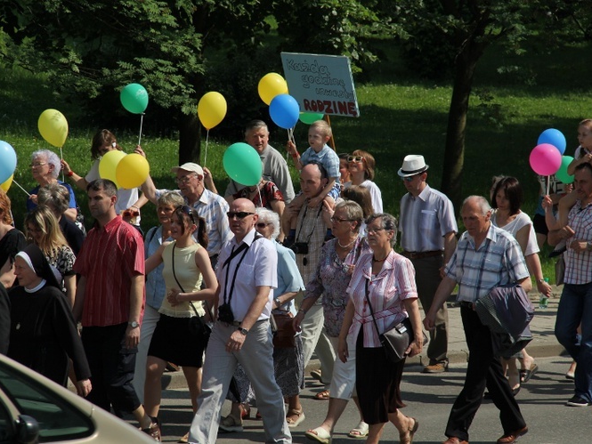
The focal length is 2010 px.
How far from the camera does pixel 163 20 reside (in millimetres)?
28336

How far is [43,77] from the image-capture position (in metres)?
30.0

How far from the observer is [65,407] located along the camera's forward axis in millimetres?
8855

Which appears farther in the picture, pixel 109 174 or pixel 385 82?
pixel 385 82

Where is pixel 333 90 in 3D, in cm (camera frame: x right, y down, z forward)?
(44, -154, 2344)

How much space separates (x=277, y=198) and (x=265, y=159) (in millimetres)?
1123

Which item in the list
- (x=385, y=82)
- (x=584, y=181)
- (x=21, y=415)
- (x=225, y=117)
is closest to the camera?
(x=21, y=415)

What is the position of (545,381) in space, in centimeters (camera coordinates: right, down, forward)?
(246, 157, 1985)

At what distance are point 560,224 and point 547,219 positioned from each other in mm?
1017

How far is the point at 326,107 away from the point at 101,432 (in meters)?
15.2

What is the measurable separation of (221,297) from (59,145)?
816cm

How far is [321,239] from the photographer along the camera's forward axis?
19.0m

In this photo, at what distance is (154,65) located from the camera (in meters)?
27.8

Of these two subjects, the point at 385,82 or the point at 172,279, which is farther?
the point at 385,82

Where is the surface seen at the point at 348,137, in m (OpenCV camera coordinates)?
(1.50, -2.42, 57.35)

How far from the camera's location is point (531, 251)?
1860 cm

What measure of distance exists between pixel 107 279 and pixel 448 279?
2713 millimetres

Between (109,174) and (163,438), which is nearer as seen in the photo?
(163,438)

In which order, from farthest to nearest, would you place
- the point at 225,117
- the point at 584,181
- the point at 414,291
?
the point at 225,117 → the point at 584,181 → the point at 414,291

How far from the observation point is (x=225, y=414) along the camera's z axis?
57.3 ft

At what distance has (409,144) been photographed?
186ft

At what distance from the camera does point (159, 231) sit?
1745 centimetres

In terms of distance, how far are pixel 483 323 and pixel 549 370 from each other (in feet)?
19.8
